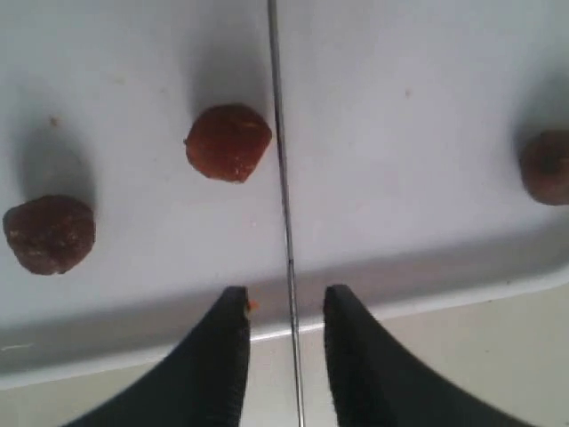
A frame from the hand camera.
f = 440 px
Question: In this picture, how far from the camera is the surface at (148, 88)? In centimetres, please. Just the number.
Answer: 14.5

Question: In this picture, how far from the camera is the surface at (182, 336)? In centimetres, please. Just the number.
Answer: 16.6

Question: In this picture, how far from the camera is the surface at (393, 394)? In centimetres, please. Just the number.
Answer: 6.9

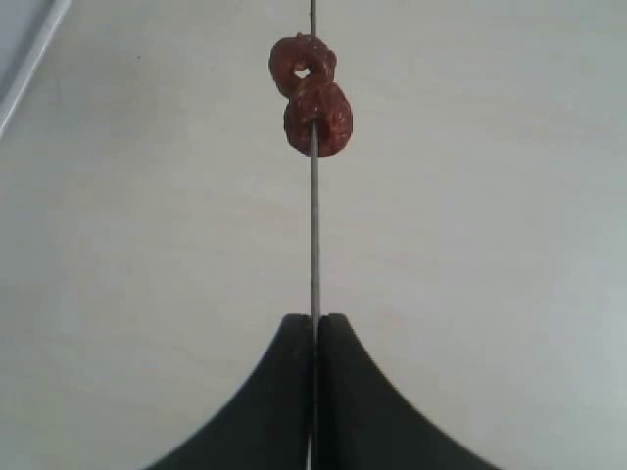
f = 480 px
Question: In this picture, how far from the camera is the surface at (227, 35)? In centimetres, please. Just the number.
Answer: 27.8

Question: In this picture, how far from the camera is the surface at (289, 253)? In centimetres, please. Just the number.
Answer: 26.4

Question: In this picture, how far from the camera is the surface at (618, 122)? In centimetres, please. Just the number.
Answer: 28.3

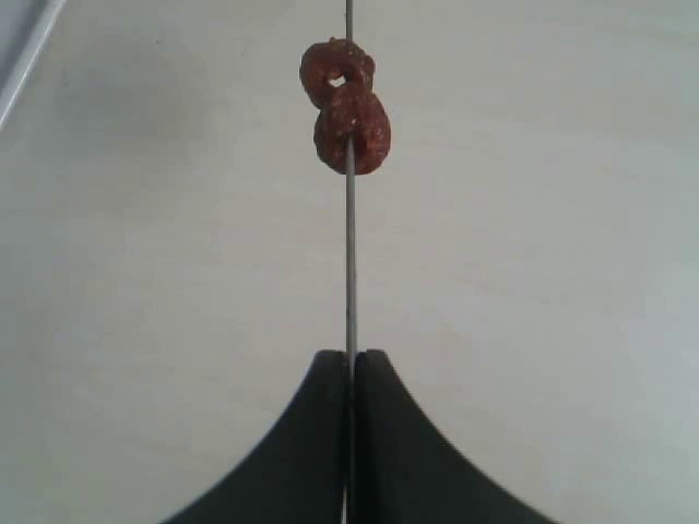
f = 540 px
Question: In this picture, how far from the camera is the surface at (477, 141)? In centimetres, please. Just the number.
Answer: 26.2

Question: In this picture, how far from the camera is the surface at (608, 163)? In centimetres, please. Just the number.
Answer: 26.3

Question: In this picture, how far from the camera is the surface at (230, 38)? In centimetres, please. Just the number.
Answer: 26.4

